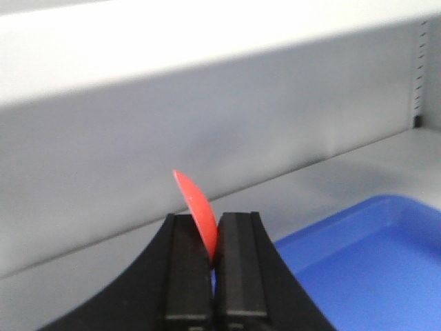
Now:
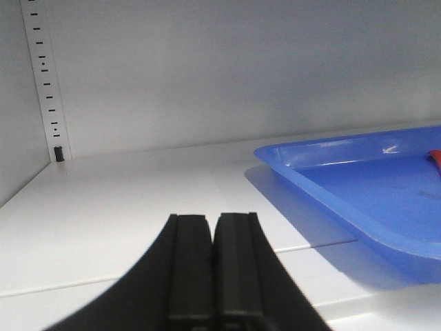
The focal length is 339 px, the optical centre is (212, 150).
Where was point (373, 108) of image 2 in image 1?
[279, 155]
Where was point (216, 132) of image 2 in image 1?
[113, 221]
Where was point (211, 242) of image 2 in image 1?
on the gripper
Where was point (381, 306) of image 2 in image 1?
out of view
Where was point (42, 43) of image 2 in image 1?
out of view
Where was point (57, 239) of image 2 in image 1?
out of view
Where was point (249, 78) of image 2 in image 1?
[141, 154]
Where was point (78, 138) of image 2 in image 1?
out of view
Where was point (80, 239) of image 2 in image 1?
out of view
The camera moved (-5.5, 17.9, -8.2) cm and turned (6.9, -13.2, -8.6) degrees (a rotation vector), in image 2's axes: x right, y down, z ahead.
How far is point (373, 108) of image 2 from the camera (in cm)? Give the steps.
In image 1: (279, 155)
Lens distortion: small
Corrected for the turn = (279, 155) rotated by (-6.9, 13.2, 8.6) degrees = (362, 215)
Shift in y = 215 − 108 = 107 px
Pixels from centre = 215 − 150 = 65 px
Depth = (focal length × move down − pixels from centre × move ahead) ÷ shift = (339 × 17.9 − 65 × (-8.2)) ÷ 107 = (6068.1 − (-533)) ÷ 107 = 6601.1 ÷ 107 = 61.7 cm
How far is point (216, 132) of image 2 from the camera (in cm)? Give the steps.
In image 1: (113, 221)
Lens distortion: small
Corrected for the turn = (113, 221) rotated by (-6.9, 13.2, 8.6) degrees = (180, 251)
Shift in y = 251 − 132 = 119 px
Pixels from centre = 251 − 150 = 101 px
Depth = (focal length × move down − pixels from centre × move ahead) ÷ shift = (339 × 17.9 − 101 × (-8.2)) ÷ 119 = (6068.1 − (-828.2)) ÷ 119 = 6896.3 ÷ 119 = 58.0 cm
